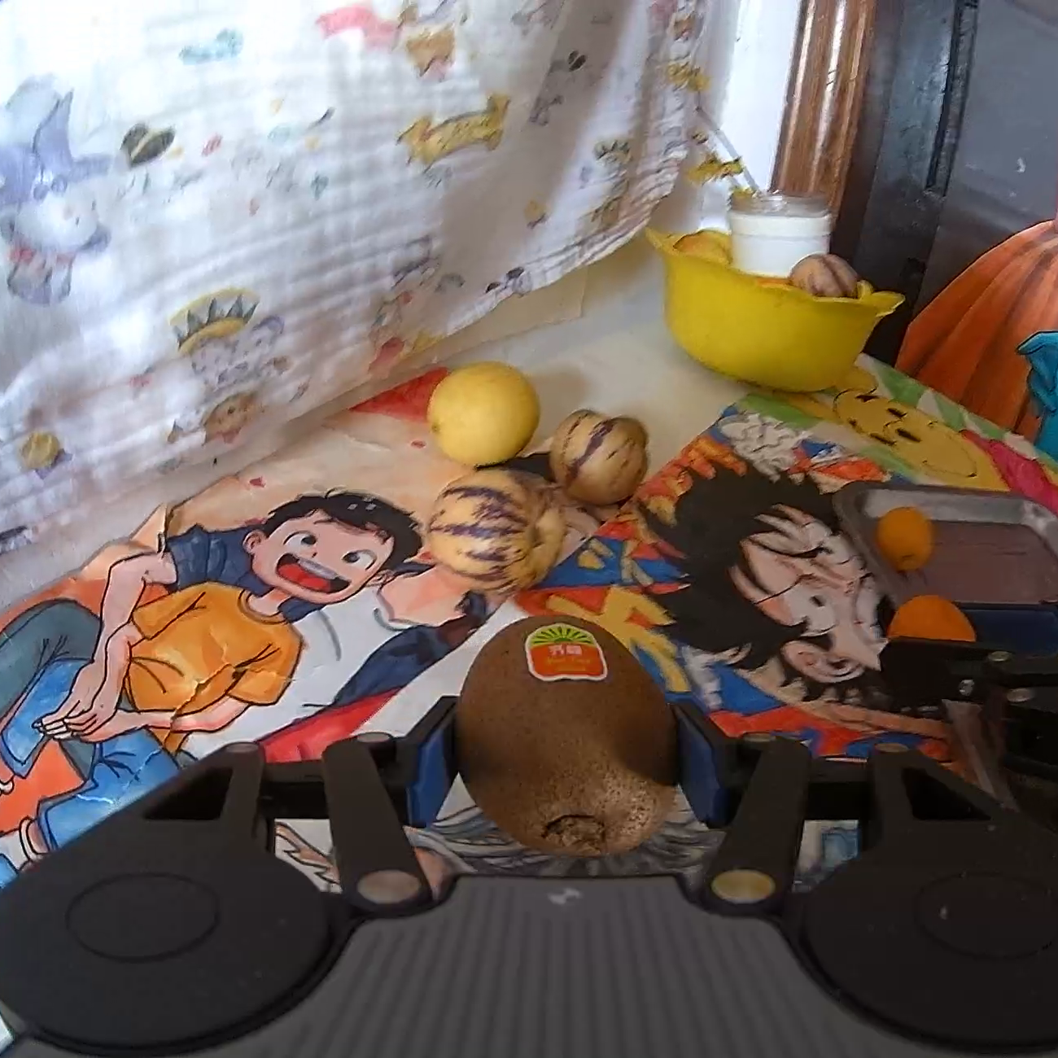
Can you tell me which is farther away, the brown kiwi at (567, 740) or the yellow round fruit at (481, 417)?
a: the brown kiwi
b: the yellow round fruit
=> b
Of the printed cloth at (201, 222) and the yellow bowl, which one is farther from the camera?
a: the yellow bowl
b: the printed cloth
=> a
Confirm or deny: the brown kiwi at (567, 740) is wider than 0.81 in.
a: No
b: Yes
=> b
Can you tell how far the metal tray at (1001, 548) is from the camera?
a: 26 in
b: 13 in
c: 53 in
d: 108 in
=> b
